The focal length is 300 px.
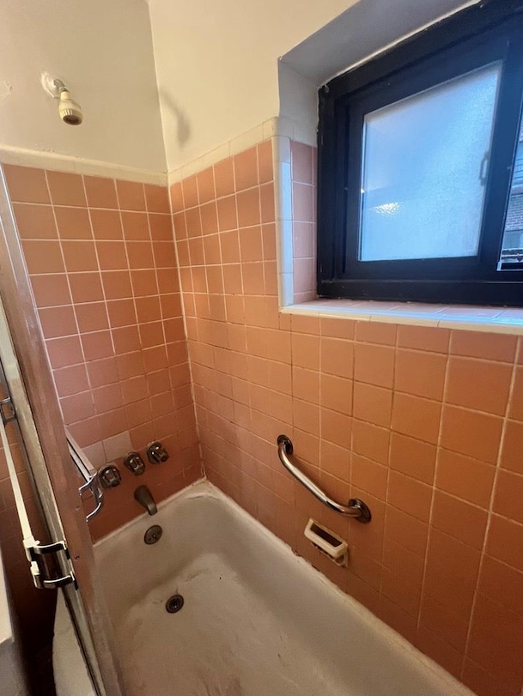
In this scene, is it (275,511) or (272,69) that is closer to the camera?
(272,69)

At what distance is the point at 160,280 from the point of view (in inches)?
49.3

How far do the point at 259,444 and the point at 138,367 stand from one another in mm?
586

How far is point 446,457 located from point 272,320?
583 millimetres

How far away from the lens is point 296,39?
29.2 inches

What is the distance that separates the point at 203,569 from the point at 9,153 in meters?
1.78

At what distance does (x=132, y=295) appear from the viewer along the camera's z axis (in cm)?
118

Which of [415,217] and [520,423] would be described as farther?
[415,217]

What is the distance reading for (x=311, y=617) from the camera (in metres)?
1.08

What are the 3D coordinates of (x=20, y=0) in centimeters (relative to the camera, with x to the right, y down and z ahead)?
(-67, -97, 84)

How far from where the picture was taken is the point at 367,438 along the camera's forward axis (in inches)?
31.5

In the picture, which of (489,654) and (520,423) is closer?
(520,423)

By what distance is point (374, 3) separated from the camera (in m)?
0.64

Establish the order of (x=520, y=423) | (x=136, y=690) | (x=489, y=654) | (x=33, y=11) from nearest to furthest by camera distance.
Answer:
(x=520, y=423) → (x=489, y=654) → (x=33, y=11) → (x=136, y=690)

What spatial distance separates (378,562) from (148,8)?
195 centimetres

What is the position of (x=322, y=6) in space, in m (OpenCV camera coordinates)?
(0.14, -0.77, 0.68)

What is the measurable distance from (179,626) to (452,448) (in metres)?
1.32

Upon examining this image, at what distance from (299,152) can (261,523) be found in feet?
4.50

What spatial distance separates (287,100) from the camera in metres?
0.84

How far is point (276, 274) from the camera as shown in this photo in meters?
0.92

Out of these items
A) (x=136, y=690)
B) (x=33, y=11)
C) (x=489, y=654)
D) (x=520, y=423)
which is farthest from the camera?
(x=136, y=690)

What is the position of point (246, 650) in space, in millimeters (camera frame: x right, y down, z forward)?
(-59, 1144, 1131)

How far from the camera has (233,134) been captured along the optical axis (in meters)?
0.93
